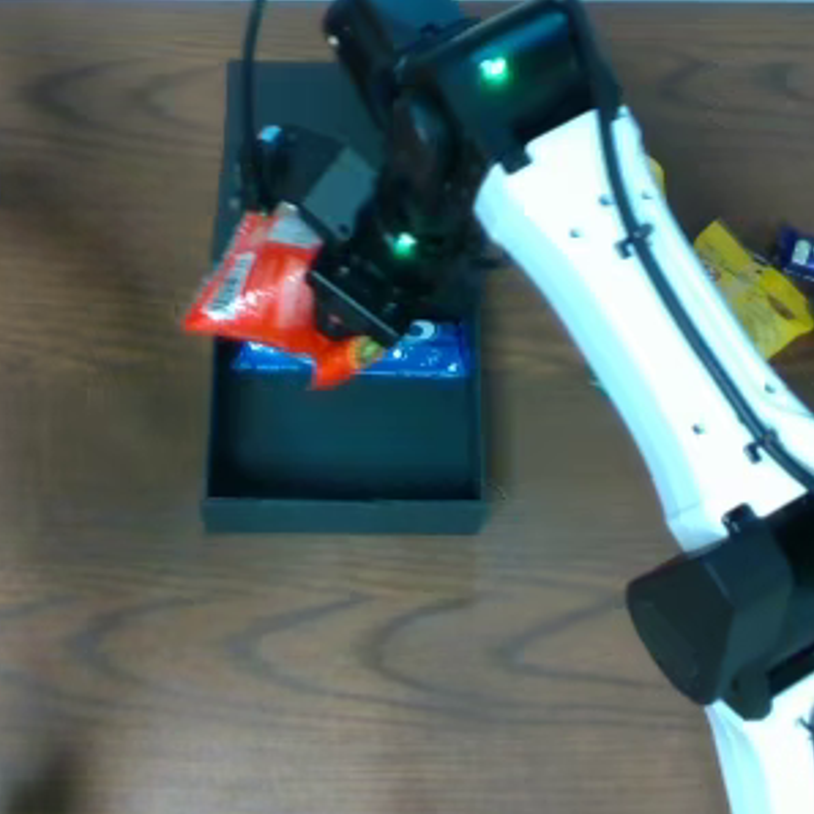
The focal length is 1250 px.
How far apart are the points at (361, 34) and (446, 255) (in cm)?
11.8
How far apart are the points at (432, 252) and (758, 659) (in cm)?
25.8
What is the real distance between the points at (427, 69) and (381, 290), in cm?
16.9
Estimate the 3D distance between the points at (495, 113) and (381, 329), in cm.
17.7
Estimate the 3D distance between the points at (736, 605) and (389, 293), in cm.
27.4
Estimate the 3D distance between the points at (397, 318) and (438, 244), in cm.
5.0
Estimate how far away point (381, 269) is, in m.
0.665
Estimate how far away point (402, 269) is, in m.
0.658
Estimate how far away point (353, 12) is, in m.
0.602
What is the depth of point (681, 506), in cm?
51.0
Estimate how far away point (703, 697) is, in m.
0.549
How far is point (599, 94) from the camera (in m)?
0.515
